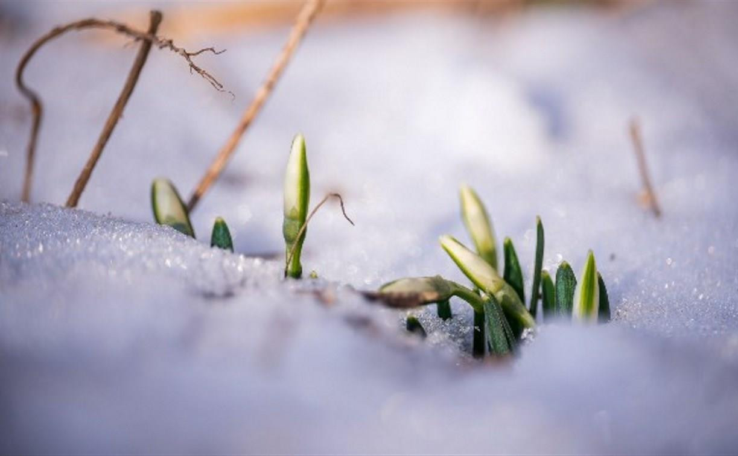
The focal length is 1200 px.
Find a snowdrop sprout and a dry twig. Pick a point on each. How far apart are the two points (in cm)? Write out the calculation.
Snowdrop sprout: at (295, 204), depth: about 33.6 cm
Dry twig: at (82, 26), depth: about 36.8 cm
Offset across the image: about 8.7 cm
Depth offset = 36.8 - 33.6 = 3.2 cm
Straight-line distance = sqrt(offset across the image^2 + depth offset^2) = sqrt(8.7^2 + 3.2^2) = 9.3 cm
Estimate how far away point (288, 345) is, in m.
0.280
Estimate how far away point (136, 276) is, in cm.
29.7
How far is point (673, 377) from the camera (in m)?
0.288
